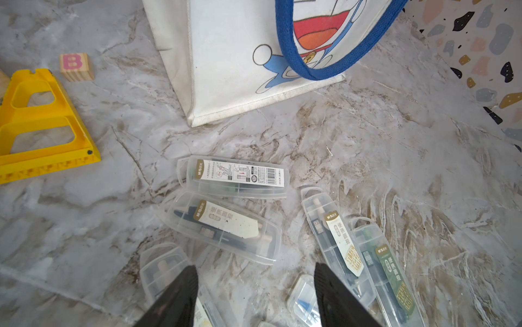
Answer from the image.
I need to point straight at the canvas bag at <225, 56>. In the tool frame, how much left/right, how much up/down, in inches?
Left by 1.4 in and up by 3.9 in.

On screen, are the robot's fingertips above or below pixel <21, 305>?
Above.

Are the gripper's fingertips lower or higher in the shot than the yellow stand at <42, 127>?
Lower.

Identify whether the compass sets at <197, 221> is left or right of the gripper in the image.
Left.

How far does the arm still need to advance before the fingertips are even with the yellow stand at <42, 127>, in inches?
5.8 in.

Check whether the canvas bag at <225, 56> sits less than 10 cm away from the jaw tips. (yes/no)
No.

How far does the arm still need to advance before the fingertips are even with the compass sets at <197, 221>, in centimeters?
10.1 cm.

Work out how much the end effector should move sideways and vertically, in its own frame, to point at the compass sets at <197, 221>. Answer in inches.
Left by 2.7 in and down by 2.2 in.

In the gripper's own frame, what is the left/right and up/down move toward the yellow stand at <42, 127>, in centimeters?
Left by 24.8 cm and up by 3.4 cm.

